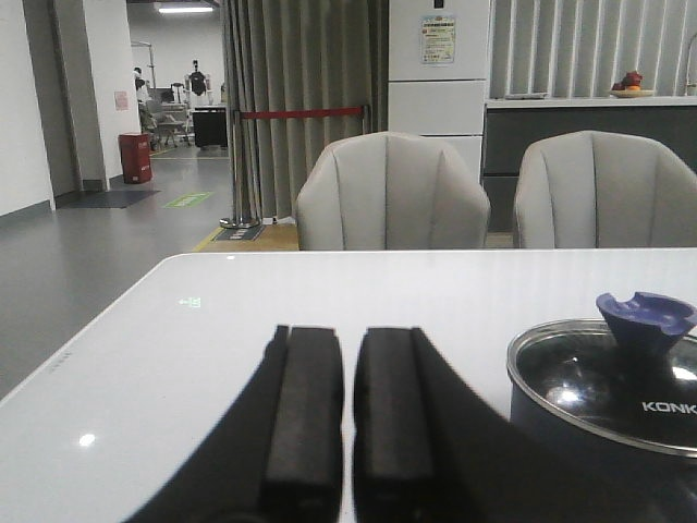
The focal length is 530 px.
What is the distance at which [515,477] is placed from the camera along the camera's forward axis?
0.070 metres

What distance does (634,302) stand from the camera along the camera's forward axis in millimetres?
368

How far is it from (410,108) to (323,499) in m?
3.234

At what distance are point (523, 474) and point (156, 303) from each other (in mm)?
715

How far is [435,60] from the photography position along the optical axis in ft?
10.113

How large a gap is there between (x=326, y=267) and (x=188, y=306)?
231 mm

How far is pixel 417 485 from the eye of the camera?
0.078 metres

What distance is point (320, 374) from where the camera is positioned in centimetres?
9.6

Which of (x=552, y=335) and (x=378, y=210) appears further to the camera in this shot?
(x=378, y=210)

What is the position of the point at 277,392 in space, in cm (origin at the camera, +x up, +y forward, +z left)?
(-2.6, 9.0, 1.2)

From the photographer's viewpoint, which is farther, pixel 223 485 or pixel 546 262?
pixel 546 262

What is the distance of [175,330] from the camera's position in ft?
2.111

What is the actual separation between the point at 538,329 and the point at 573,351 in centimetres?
4.1

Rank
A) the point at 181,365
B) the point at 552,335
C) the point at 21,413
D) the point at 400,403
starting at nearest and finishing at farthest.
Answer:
the point at 400,403 < the point at 552,335 < the point at 21,413 < the point at 181,365

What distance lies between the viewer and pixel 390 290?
2.496 feet

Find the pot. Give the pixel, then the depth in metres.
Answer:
(611,410), 0.311 metres

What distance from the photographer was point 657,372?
331 millimetres

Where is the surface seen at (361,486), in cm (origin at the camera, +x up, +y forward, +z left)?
(-3.7, 8.1, -0.2)
